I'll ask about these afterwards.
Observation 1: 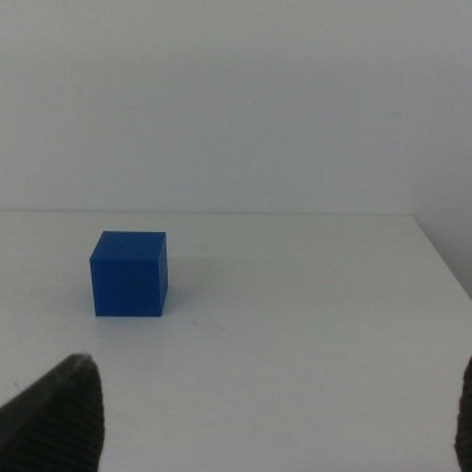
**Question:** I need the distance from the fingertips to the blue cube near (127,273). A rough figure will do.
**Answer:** 0.34 meters

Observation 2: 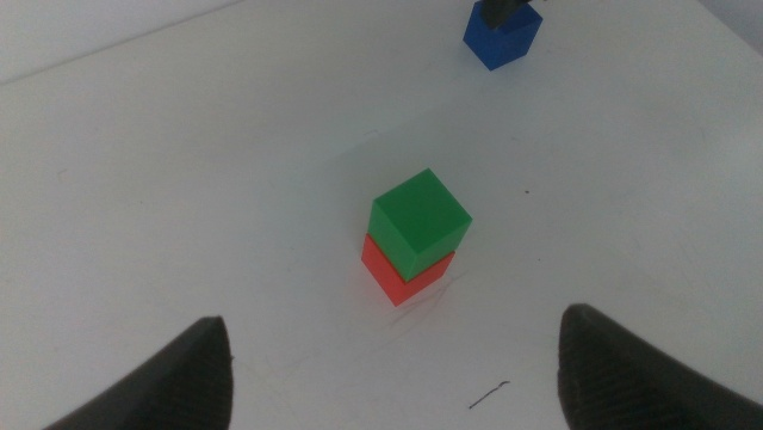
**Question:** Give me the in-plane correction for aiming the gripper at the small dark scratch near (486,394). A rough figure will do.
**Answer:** Right 0.07 meters; down 0.20 meters

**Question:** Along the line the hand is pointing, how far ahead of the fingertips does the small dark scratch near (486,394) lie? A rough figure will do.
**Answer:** 0.23 meters

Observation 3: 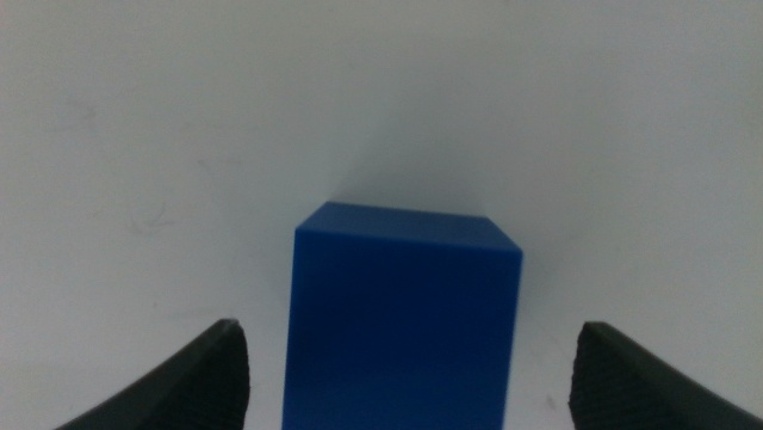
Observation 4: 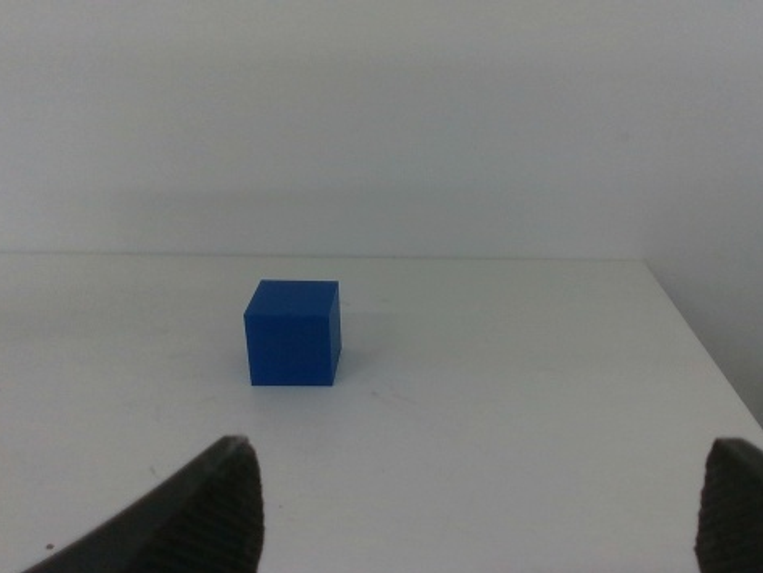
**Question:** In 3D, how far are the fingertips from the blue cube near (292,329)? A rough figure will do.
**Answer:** 0.34 meters

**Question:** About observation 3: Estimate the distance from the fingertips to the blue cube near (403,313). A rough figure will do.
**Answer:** 0.02 meters

